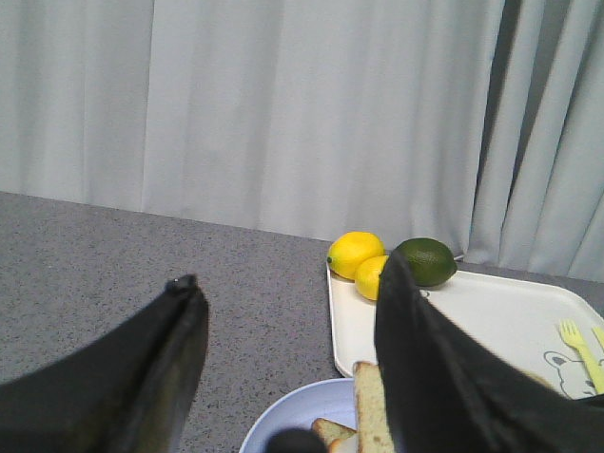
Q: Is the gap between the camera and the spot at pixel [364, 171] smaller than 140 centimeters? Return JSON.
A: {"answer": true}
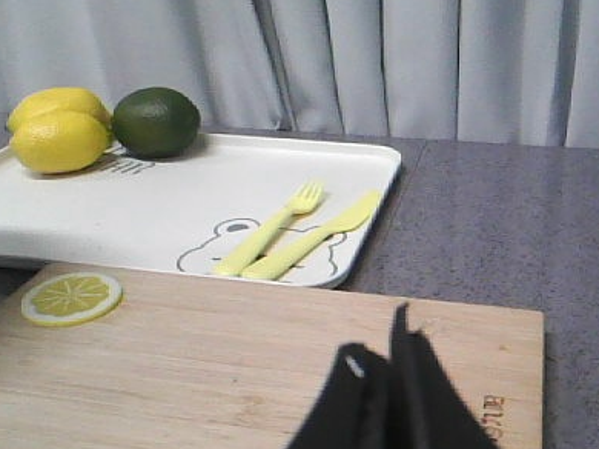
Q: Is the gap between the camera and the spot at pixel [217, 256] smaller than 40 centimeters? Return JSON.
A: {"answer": false}
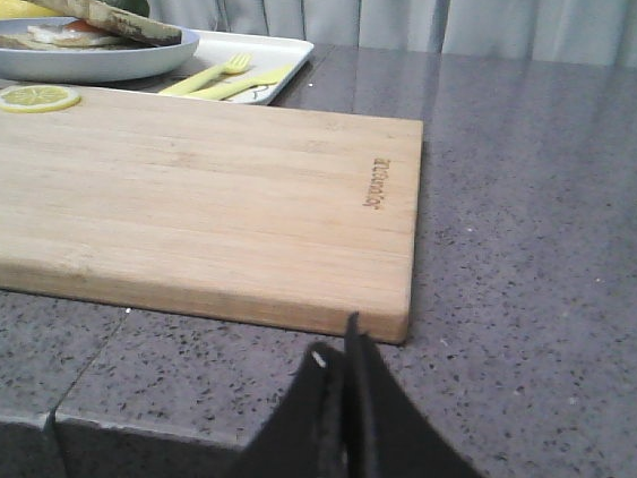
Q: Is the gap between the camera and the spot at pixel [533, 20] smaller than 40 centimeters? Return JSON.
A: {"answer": false}
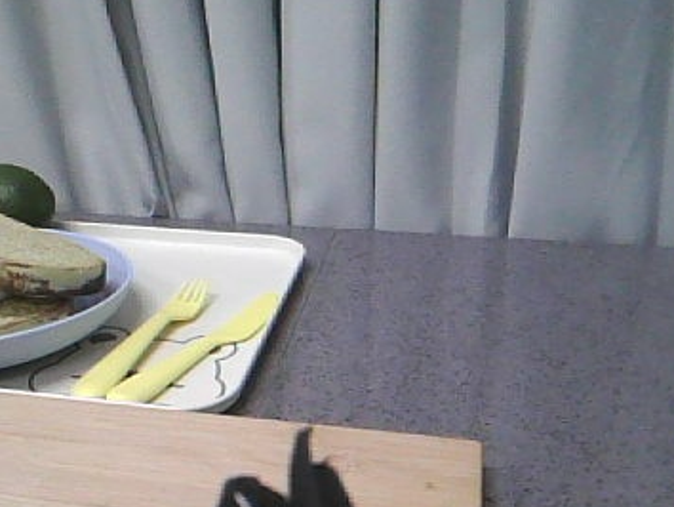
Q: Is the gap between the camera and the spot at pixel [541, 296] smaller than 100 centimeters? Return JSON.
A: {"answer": true}
